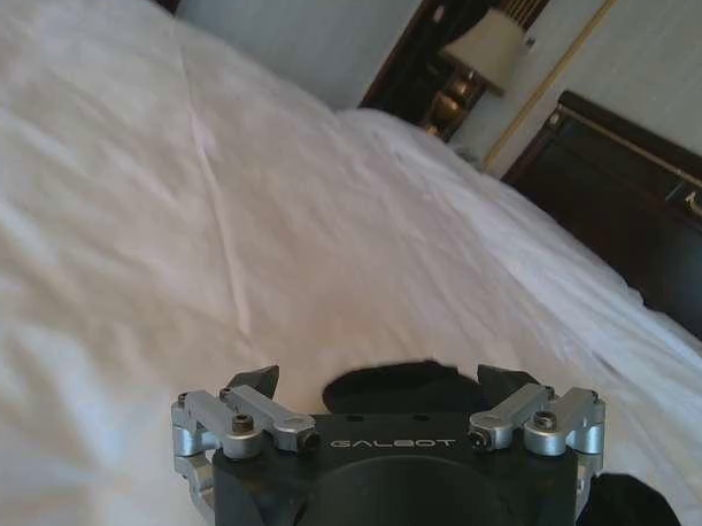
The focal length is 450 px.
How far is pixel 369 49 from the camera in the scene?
3517mm

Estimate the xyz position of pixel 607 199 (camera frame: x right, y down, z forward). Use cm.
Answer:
(110.9, -27.6, 194.6)

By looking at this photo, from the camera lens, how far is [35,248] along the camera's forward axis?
0.309 m

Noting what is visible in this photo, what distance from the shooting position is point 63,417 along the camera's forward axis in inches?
8.80

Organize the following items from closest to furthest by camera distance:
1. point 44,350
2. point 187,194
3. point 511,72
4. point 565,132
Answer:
1. point 44,350
2. point 187,194
3. point 565,132
4. point 511,72

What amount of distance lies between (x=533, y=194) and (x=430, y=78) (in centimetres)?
178.4

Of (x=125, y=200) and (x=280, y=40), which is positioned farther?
(x=280, y=40)

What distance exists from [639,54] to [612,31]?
213 millimetres

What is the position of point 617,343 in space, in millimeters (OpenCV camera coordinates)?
(533, 162, 893)

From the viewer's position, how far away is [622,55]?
2.089 meters

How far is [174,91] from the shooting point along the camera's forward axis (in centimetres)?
68.5

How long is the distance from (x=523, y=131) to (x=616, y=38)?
1.854 ft

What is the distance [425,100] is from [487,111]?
1.081 m

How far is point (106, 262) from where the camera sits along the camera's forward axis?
0.335 metres

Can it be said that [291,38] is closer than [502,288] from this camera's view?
No

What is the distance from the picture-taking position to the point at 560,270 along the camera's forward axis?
3.373 ft

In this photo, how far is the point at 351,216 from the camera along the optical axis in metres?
0.715
